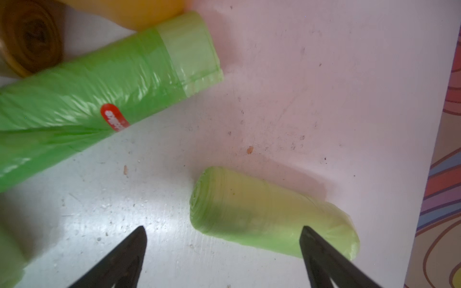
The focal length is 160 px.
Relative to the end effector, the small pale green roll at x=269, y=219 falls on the right.
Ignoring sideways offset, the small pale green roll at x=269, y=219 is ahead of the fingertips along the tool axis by 26 mm.
